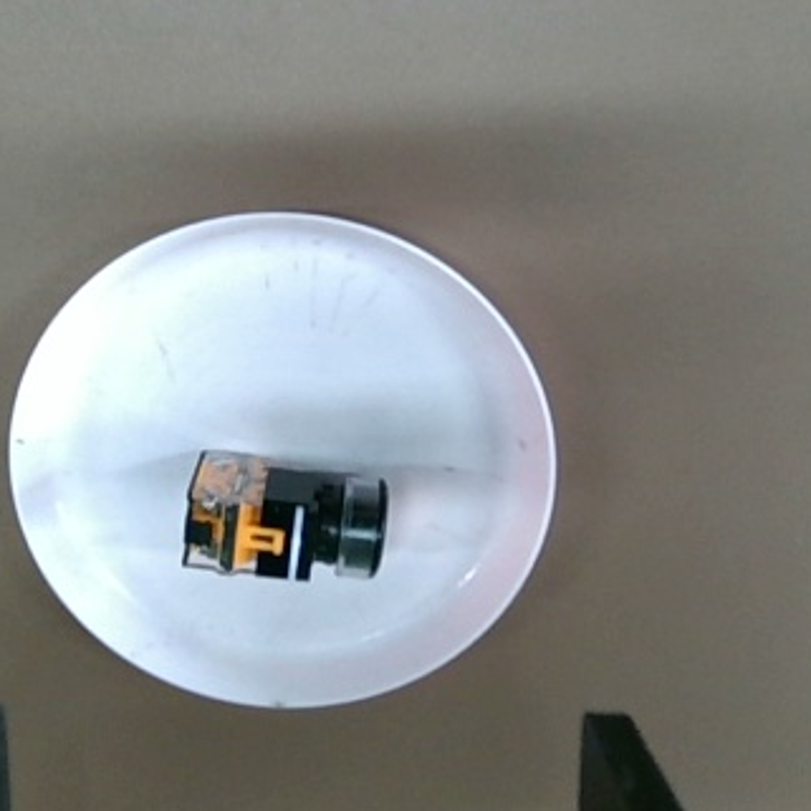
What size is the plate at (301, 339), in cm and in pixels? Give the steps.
Physical size ≈ 18.5 cm
Edges: (11, 459), (554, 459)
Size in pixels = 554 - 11 = 543 px
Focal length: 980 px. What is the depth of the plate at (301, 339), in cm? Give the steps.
Distance = focal length * physical size / size in pixels = 980 * 18.5 / 543 = 33.4 cm
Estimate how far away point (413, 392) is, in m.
0.339
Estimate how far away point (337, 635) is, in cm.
36.9
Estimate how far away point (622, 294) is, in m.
0.331
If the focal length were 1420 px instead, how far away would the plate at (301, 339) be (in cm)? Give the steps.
Distance = focal length * physical size / size in pixels = 1420 * 18.5 / 543 = 48.4 cm
